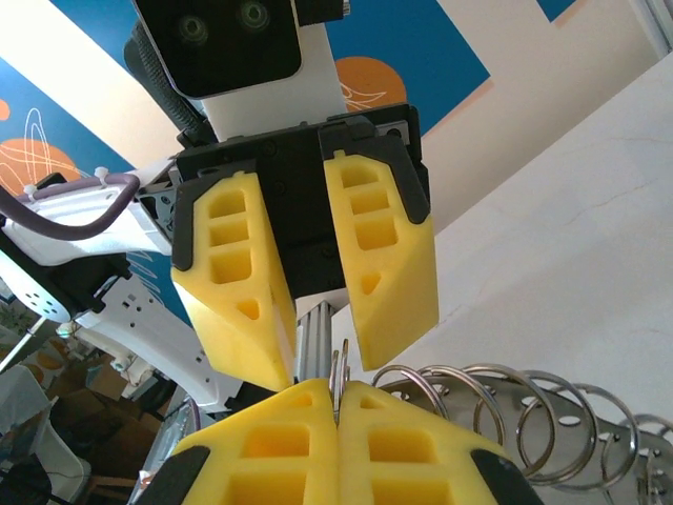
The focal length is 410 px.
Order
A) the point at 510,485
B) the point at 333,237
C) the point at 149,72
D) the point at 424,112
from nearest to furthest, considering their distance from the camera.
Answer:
the point at 510,485, the point at 333,237, the point at 149,72, the point at 424,112

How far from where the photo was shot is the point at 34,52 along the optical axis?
2.074 ft

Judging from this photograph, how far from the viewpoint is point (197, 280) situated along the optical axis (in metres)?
0.10

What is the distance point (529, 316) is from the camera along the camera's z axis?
0.45m

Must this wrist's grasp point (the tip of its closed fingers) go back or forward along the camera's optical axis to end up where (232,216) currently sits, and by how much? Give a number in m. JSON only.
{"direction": "forward", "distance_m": 0.023}

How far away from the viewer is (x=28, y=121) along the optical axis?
681 mm

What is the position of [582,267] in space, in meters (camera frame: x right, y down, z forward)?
(0.268, 0.017, 0.444)

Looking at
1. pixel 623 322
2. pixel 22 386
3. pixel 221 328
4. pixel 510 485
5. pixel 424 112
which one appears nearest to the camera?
pixel 510 485

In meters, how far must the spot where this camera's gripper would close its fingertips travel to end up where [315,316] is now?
0.75

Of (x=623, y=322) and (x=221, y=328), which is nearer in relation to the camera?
(x=221, y=328)

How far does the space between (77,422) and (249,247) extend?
325.8 cm

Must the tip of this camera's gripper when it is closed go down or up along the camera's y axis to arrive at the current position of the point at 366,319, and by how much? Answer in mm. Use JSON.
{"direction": "up", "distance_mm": 19}

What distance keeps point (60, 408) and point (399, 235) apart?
3239 millimetres

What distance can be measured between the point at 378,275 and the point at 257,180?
53 mm

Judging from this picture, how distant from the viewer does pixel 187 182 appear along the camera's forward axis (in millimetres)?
133

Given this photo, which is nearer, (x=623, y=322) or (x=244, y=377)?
(x=244, y=377)

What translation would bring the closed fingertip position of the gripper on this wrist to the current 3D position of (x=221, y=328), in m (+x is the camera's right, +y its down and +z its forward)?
(-0.028, -0.016, 0.004)

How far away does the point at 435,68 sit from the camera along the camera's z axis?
647 mm

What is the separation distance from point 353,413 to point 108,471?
10.490 feet

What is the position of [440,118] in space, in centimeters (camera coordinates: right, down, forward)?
(17.5, -22.2, 68.2)

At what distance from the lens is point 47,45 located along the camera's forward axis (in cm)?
62.8

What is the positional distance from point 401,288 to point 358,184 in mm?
42

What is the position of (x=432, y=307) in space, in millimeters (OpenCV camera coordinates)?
(25, 14, 107)

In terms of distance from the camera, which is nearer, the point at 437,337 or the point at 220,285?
the point at 220,285

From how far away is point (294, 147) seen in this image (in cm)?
14.4

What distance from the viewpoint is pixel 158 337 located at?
1.548 feet

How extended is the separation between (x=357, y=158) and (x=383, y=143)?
11mm
